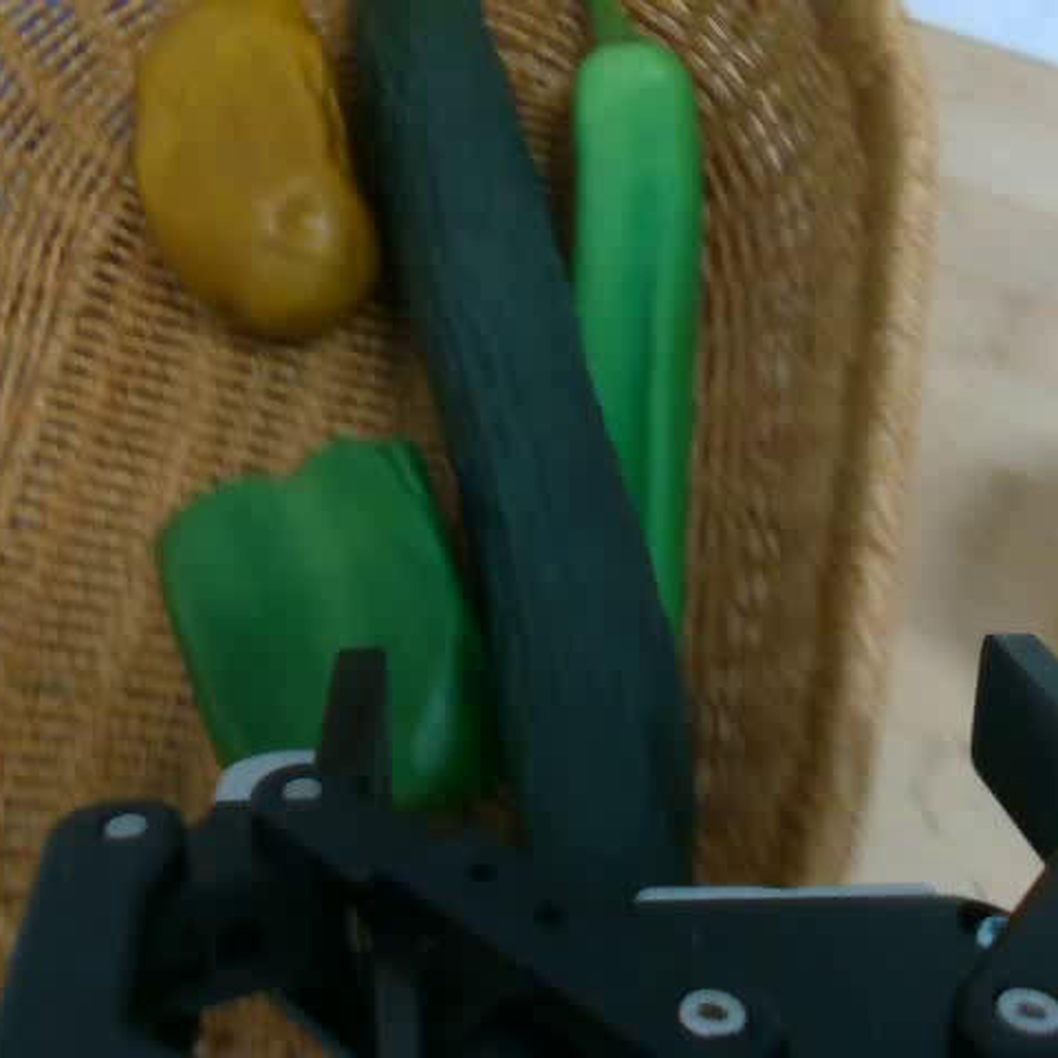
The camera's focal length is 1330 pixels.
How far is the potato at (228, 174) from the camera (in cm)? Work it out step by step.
Real span ≈ 5.3 cm
Opposite edges: (140, 197), (348, 144)
Span in pixels = √((348 - 140)² + (197 - 144)²) = 215 px
Depth = focal length × real span / span in pixels = 1330 × 5.3 / 215 = 32.8 cm
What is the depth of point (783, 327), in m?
0.321
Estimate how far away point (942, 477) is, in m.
0.355
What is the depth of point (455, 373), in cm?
28.2
